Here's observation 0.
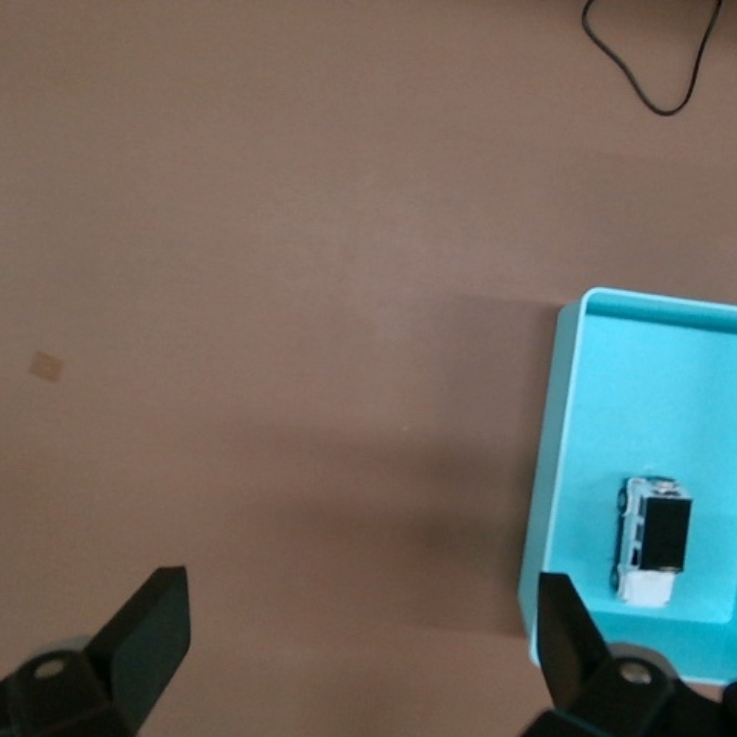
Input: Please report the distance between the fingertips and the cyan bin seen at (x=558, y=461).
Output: roughly 0.356 meters
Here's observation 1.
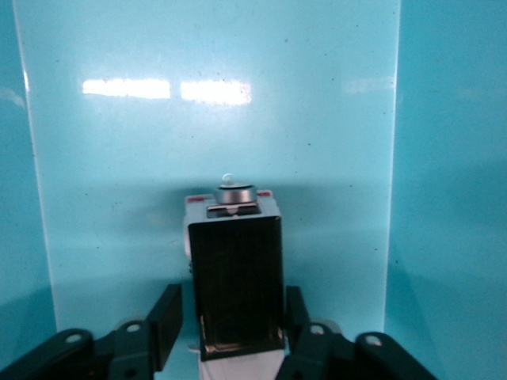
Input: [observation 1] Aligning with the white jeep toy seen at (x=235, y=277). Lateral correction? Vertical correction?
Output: Correction is 0.001 meters right and 0.021 meters up.
